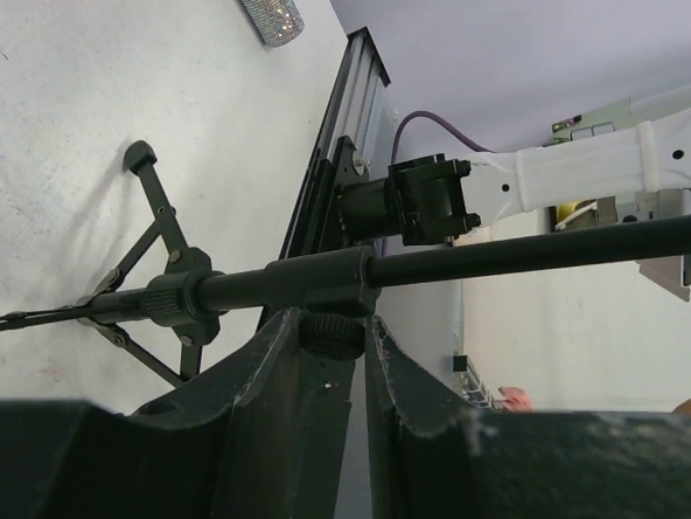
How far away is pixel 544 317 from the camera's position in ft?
6.59

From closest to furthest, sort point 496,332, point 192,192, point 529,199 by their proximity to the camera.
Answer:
point 192,192 < point 529,199 < point 496,332

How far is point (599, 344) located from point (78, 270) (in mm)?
2076

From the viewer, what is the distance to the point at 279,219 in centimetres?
40.3

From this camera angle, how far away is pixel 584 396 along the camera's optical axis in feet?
6.14

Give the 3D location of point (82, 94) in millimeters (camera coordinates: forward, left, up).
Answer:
(249, 143, 90)

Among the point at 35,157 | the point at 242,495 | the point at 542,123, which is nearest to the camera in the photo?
the point at 242,495

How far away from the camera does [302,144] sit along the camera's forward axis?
457 mm

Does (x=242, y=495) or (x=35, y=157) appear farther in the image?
(x=35, y=157)

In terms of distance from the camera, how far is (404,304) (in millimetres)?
658

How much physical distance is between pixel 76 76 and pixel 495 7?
1.773 ft

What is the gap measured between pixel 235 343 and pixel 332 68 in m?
0.36

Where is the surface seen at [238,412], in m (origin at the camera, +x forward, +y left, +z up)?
(0.071, 0.017, -0.024)

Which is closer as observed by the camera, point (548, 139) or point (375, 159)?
point (375, 159)

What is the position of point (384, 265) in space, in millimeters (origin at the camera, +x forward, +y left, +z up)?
(148, -13, -2)

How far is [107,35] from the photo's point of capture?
0.27 m

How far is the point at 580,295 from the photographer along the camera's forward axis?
6.459 ft

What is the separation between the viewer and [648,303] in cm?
185.2

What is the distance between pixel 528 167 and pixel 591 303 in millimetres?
1823

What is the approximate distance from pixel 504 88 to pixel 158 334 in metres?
0.63

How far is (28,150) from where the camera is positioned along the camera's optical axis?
0.22 meters

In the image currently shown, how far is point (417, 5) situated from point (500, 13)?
0.11 meters
